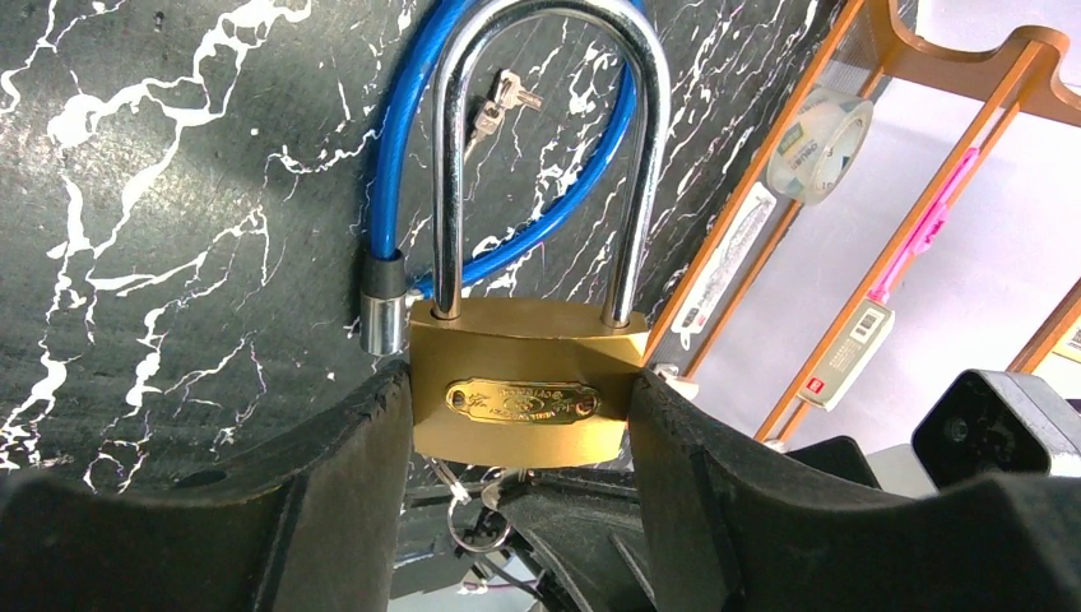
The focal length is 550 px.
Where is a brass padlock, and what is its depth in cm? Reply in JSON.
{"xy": [527, 364], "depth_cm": 13.0}
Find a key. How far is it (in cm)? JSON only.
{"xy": [511, 96], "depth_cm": 30.3}
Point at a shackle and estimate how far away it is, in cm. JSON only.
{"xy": [455, 66], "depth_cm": 10.3}
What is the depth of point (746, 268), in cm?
66.8
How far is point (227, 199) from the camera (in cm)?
23.3
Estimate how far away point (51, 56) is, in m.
0.173
